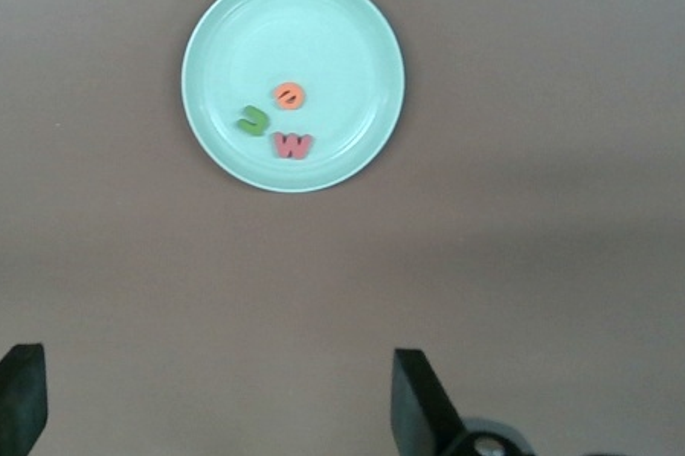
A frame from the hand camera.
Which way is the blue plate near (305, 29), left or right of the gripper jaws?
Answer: Right
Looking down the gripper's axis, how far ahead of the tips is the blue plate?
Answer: 39.1 cm
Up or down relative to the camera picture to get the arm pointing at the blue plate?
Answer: Up
